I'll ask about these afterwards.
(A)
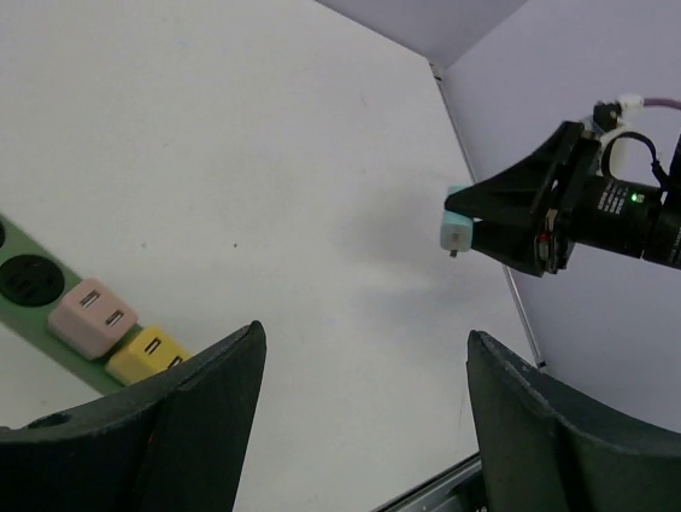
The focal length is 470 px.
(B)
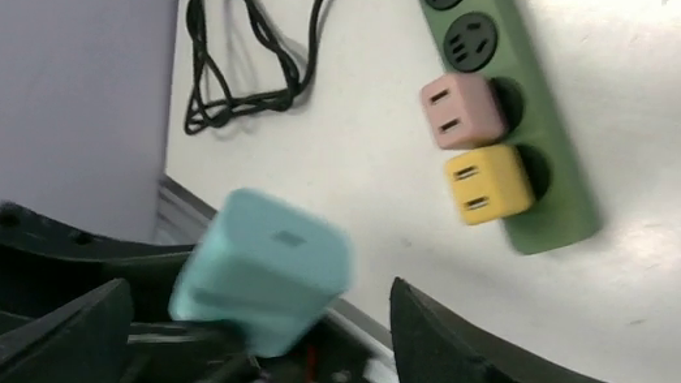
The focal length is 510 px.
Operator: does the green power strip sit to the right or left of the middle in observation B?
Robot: right
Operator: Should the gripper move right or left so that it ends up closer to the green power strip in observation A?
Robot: left
